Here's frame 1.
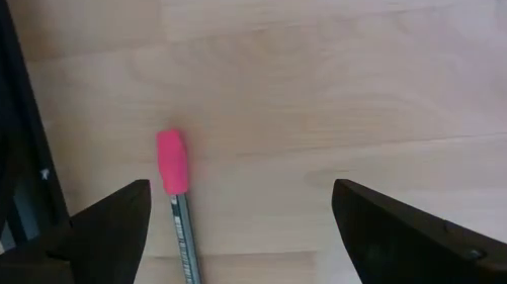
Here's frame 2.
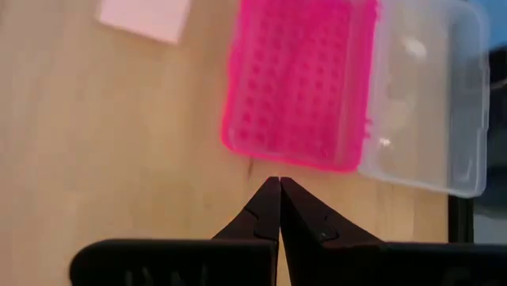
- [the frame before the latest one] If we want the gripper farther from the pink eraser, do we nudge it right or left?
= right
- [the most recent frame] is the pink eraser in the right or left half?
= left
